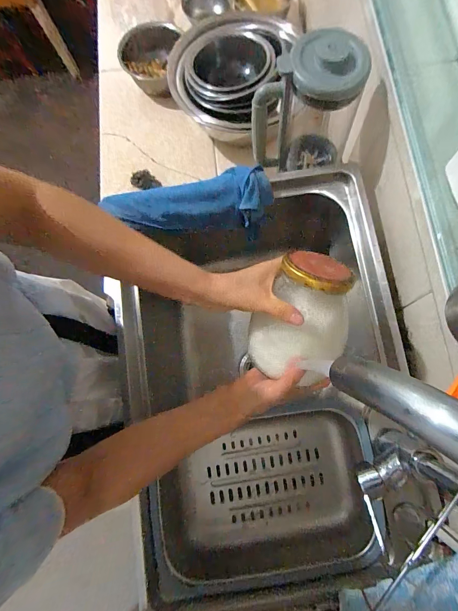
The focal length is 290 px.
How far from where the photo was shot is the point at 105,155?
2.742 ft

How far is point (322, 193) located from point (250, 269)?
0.277 meters

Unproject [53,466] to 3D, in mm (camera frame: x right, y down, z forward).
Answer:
(-174, 167, 306)

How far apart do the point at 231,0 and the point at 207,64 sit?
23.4 cm

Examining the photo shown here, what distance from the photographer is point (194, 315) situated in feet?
2.335

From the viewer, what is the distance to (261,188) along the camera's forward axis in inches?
19.63

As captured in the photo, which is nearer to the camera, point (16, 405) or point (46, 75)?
point (16, 405)

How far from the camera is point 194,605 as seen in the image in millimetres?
371

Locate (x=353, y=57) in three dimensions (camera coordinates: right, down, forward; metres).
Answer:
(0.182, -0.346, 0.419)

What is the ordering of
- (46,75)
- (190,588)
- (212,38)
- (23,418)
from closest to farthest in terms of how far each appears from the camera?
1. (23,418)
2. (190,588)
3. (212,38)
4. (46,75)

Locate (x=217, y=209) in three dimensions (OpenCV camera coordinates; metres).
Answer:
(-0.012, -0.160, 0.521)

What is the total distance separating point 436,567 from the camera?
185 millimetres

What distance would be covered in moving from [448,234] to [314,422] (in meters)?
0.359

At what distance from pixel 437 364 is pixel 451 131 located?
1.286 ft

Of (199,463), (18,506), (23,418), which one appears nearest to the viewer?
(18,506)

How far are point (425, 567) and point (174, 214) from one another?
0.549 m

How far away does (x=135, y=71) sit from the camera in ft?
2.660

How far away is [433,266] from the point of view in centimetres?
35.5

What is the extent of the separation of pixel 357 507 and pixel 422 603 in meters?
0.271

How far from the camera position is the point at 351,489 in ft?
1.423

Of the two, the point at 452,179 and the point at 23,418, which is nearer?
the point at 23,418

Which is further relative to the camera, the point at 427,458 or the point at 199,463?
the point at 199,463

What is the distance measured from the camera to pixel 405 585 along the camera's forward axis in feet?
0.601
